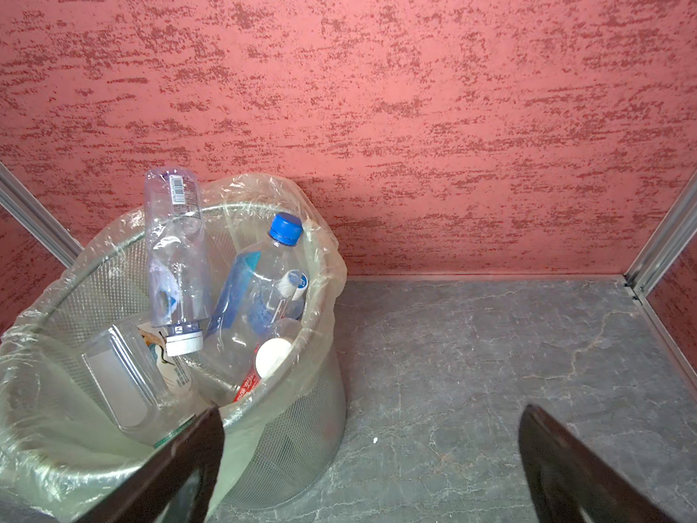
If the end effector travels 0.39 m straight along where it's pointed, does it stop short of the white cap near <182, 344>?
=> Nope
Checking alignment with the white cap near <182, 344>: does the arm go left or right?
=> Left
The bin near <59, 454>: does the gripper go up or down in its camera picture to point straight at it?
=> Down
Checking: how far is the bin near <59, 454> from my camera right now? Use m.
=> 0.193 m
Where does the bin near <59, 454> sit, left or right, with respect to the gripper?
=> Left
